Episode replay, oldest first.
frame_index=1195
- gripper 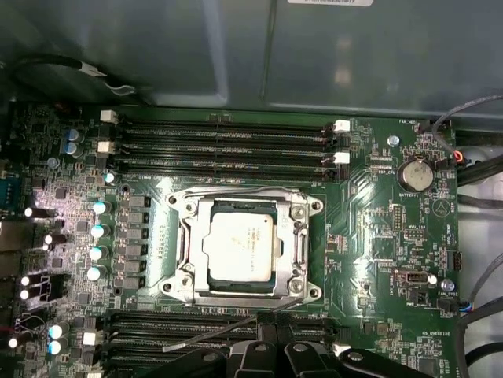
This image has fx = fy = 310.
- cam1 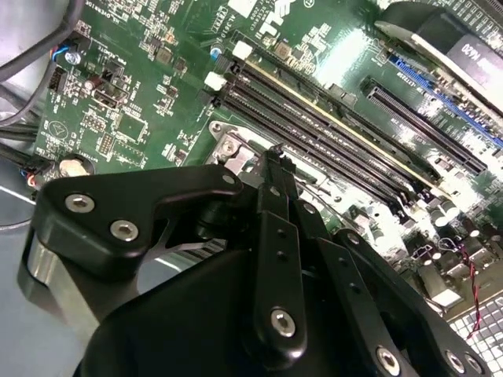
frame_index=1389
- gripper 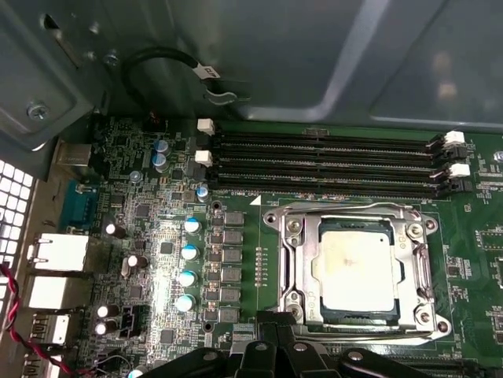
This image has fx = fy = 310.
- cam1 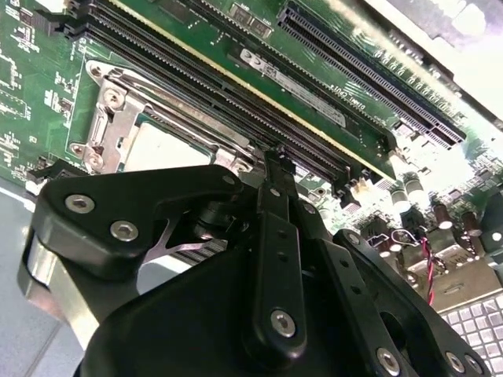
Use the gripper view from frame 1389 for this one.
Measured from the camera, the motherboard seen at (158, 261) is 17.3 centimeters away.
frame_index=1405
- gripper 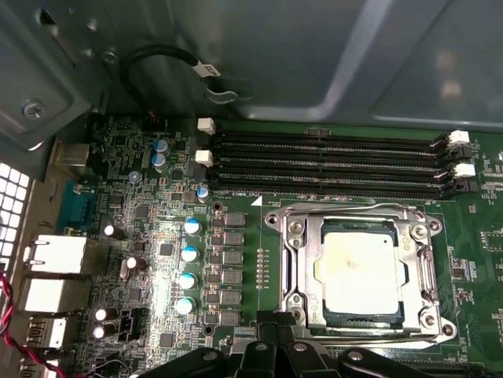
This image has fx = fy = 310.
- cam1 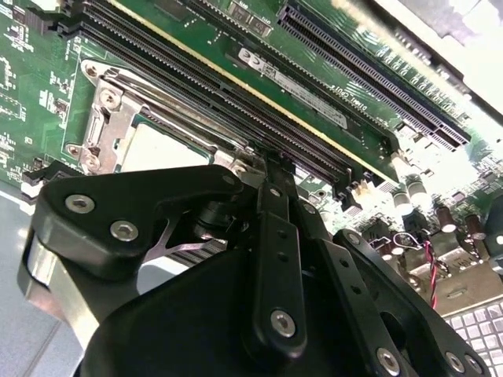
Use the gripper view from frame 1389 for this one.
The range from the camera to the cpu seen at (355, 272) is 16.7 centimeters.
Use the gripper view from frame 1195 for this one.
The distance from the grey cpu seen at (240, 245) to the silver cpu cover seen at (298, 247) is 3.7 centimeters.
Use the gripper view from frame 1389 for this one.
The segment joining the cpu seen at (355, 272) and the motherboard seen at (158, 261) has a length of 10.8 centimeters.
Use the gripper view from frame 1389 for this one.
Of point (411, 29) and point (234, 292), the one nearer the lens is point (411, 29).
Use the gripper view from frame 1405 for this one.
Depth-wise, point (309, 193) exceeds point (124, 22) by 5.5 centimeters.
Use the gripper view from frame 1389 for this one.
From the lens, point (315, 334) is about 16.2 centimeters away.
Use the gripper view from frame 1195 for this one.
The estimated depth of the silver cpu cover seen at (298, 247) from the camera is 19.6 centimeters.
